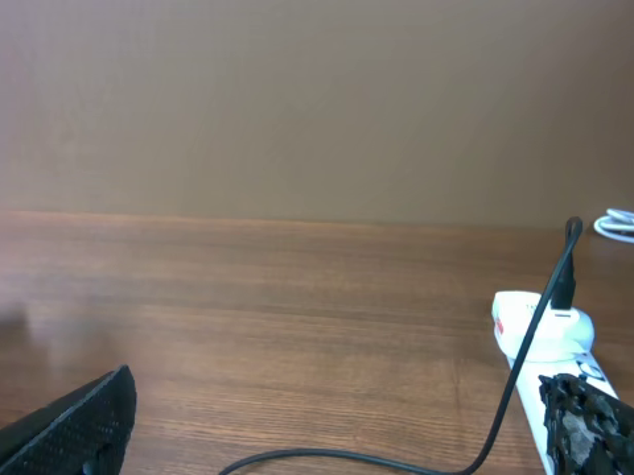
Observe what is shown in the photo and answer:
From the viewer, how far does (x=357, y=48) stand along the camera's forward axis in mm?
537

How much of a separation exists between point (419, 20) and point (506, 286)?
0.34m

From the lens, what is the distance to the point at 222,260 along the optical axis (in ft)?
1.78

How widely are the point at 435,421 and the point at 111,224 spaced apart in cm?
53.8

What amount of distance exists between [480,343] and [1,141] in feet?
2.36

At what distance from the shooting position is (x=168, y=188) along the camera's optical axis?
25.90 inches

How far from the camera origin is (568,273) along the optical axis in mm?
331

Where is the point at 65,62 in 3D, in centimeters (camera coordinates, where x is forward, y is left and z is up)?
(59.5, 34.0, 23.7)

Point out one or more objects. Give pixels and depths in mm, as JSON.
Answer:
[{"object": "socket", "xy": [544, 335], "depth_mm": 321}]

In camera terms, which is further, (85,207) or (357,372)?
(85,207)

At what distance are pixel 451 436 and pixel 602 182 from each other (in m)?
0.46

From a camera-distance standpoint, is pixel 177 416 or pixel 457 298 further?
pixel 457 298

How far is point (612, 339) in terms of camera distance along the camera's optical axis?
0.39m

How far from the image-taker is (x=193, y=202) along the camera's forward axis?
0.66 metres

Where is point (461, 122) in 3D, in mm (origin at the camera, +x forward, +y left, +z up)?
(560, -193, 154)

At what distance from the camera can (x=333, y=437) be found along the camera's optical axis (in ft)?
0.99

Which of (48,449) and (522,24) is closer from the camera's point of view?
(48,449)

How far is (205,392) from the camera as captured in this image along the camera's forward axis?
0.34 meters
